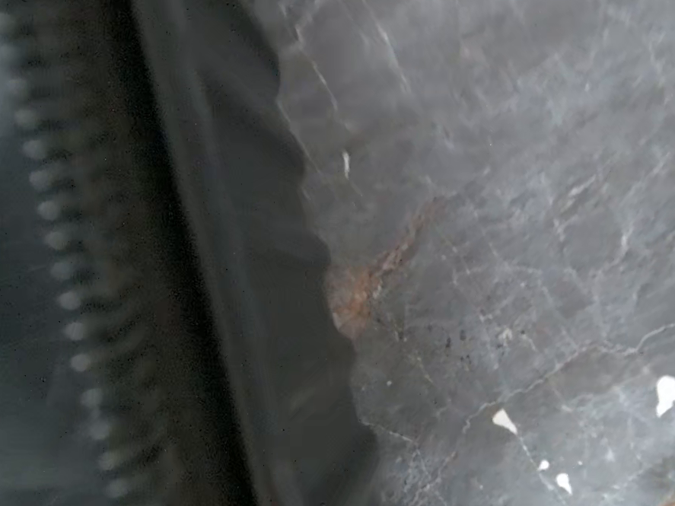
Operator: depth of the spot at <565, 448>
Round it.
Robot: 5 inches
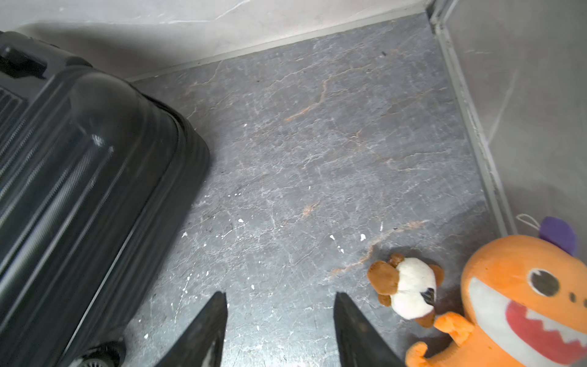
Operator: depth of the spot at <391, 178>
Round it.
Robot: 13 inches
